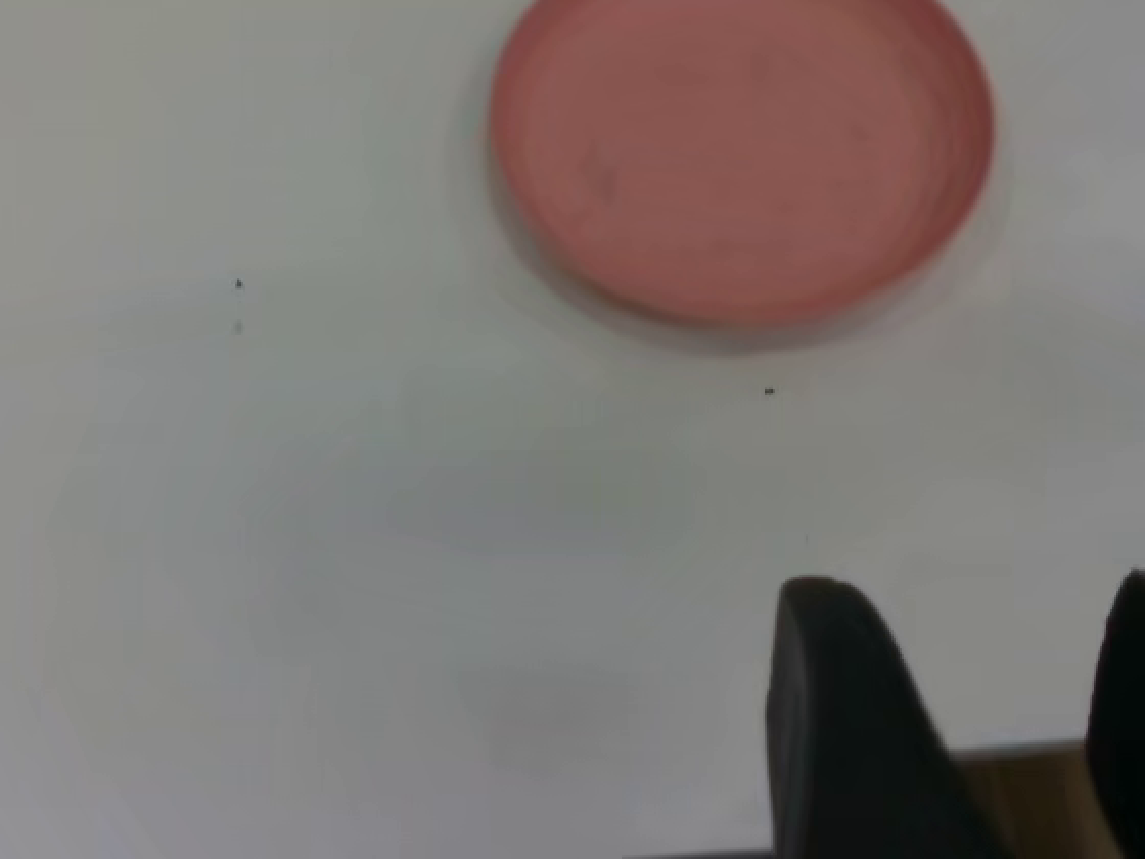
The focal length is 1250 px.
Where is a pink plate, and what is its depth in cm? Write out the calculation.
Location: (743, 121)
Edges: (491, 124), (992, 124)
Size in pixels = 992 - 491 = 501 px
Real size ≈ 20.1 cm
Distance = focal length · real size / size in pixels = 1250 · 20.1 / 501 = 50.1 cm
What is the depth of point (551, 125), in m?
0.514
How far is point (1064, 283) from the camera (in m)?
0.495
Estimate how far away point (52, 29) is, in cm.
54.7
